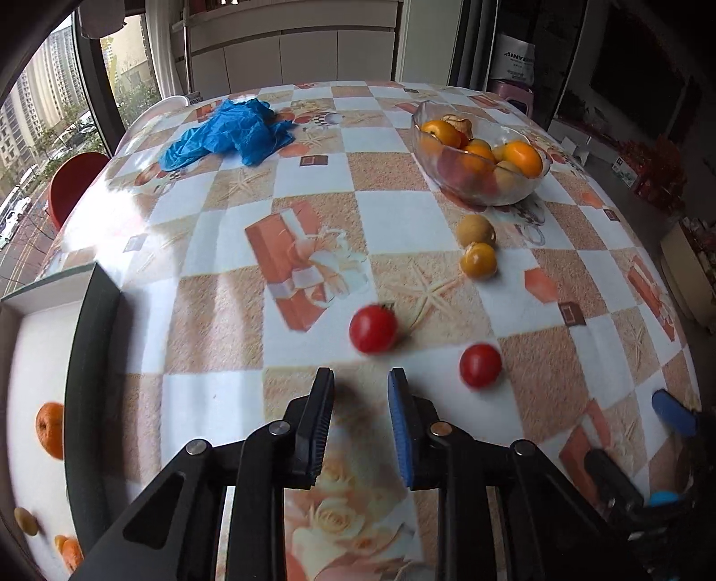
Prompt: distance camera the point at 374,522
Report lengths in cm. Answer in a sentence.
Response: Seen from the camera, the point at 374,522 lies at a depth of 10 cm.

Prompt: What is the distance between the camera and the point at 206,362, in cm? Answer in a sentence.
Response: From the viewpoint of this photo, the point at 206,362 is 13 cm away.

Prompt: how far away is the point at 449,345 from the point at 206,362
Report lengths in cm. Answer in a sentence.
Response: Measured in 3D, the distance from the point at 206,362 to the point at 449,345 is 13 cm.

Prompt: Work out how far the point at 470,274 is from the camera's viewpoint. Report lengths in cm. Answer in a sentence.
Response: Looking through the camera, the point at 470,274 is about 16 cm away.

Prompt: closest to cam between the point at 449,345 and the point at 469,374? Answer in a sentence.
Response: The point at 449,345 and the point at 469,374 differ in depth, and the closer of them is the point at 469,374.

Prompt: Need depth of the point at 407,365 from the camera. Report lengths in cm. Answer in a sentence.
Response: The distance from the camera to the point at 407,365 is 14 cm.

